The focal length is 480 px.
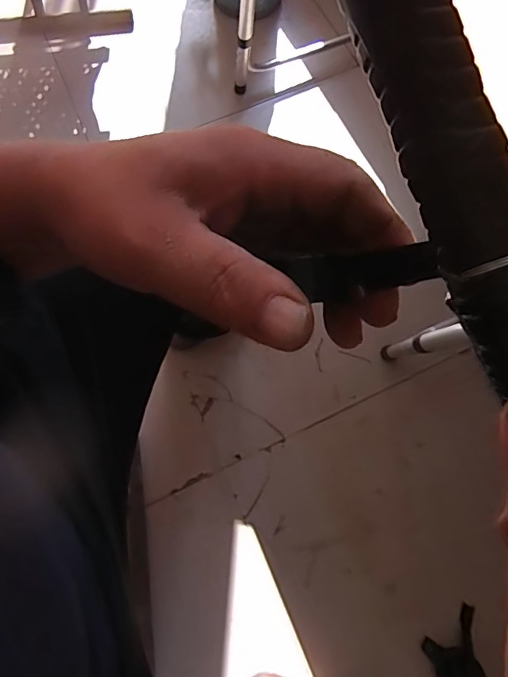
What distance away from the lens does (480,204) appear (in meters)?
0.145

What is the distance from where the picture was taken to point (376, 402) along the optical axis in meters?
0.869

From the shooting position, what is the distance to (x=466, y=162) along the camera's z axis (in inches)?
5.35

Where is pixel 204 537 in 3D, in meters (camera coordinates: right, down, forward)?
(-0.083, 0.281, 0.813)

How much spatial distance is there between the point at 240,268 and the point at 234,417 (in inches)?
28.00

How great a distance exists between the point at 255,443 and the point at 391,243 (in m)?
0.690

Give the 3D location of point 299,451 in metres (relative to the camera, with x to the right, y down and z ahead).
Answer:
(0.065, 0.163, 0.847)

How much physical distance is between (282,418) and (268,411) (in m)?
0.025

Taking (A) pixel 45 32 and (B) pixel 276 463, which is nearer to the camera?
(B) pixel 276 463

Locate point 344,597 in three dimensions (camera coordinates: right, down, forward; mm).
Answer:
(119, 344, 804)

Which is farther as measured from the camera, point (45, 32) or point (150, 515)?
point (45, 32)

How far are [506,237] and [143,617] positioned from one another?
79.6 centimetres

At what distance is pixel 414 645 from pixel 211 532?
0.306 meters

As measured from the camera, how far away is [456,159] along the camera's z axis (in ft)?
0.447

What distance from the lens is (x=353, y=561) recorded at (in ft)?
2.671

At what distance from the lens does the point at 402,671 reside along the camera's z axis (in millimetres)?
783

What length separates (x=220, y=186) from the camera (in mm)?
166

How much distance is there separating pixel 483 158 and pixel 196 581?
30.87 inches

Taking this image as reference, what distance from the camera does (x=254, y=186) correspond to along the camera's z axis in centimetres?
17.0

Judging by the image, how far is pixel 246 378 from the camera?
854 mm
